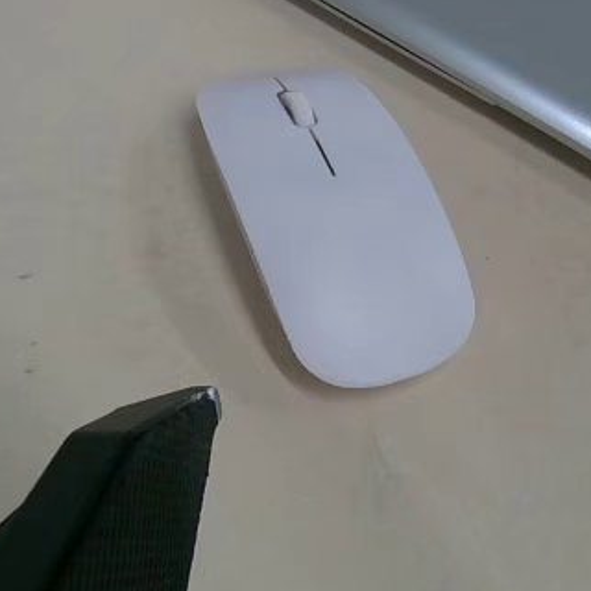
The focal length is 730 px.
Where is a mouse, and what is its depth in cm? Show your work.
Location: (346, 224)
Edges: (253, 254), (431, 183)
Size in the image = √((431 - 253)² + (254 - 183)²) = 192 px
Actual size ≈ 5.3 cm
Distance from the camera = focal length · actual size / size in the image = 730 · 5.3 / 192 = 20.2 cm
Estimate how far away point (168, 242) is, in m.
0.19
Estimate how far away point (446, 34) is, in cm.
24.3
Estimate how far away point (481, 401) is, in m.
0.18
